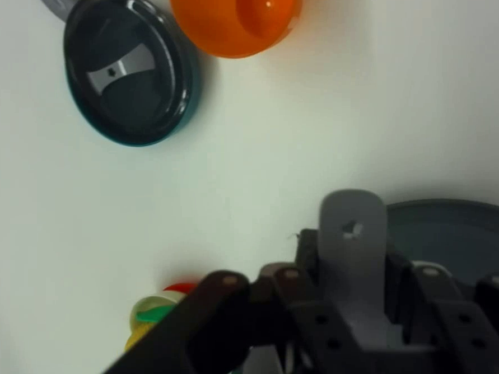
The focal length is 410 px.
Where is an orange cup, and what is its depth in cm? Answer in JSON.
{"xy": [232, 28], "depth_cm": 30.4}
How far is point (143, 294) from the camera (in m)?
0.42
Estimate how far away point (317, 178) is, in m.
0.34
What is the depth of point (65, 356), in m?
0.49
